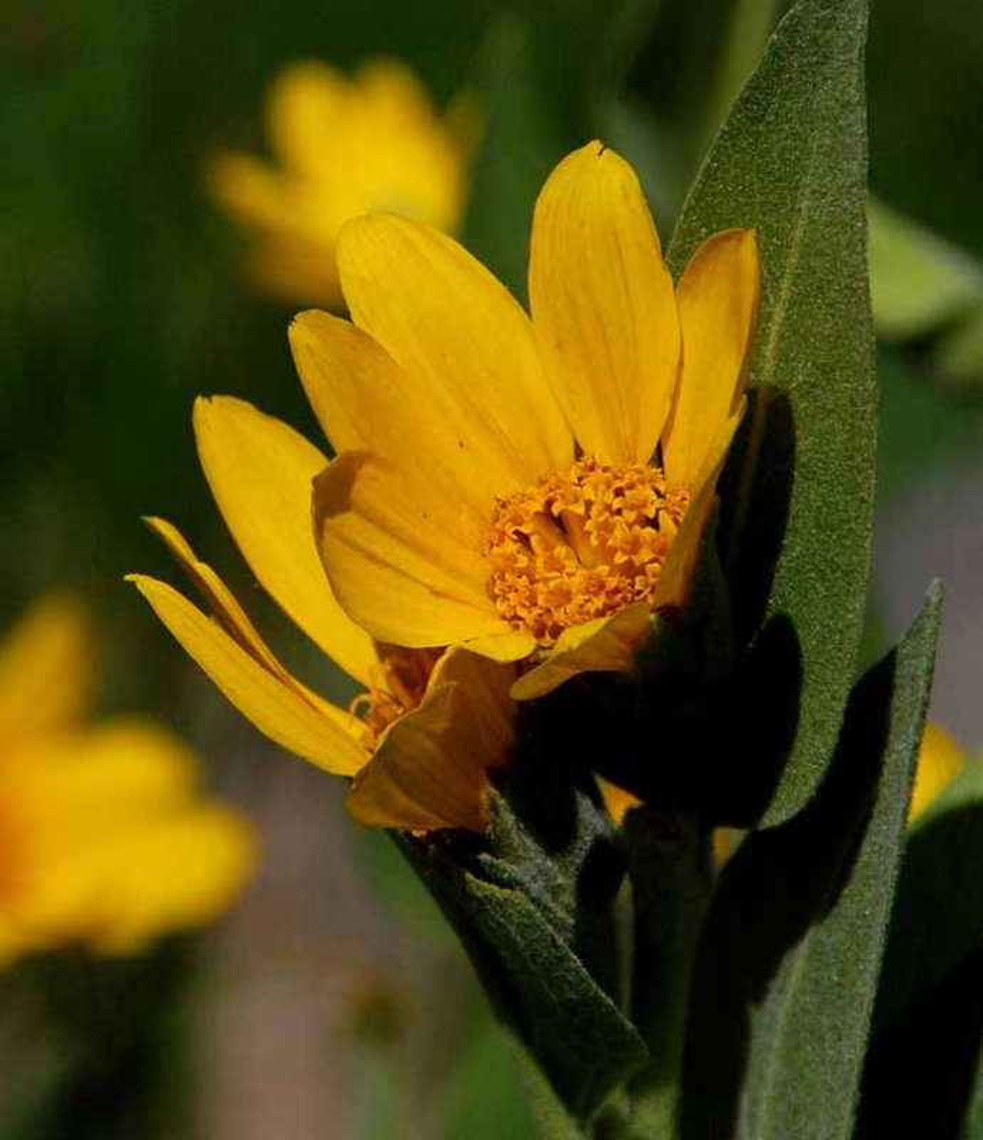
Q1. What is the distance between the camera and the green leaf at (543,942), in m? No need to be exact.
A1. 0.18 m.

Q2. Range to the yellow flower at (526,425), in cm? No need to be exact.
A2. 20 cm.

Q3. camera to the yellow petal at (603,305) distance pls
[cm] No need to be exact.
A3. 19 cm.

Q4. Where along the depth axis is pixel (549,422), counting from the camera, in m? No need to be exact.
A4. 0.20 m.

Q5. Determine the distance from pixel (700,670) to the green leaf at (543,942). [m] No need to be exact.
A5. 0.02 m.

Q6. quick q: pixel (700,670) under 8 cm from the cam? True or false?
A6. False.

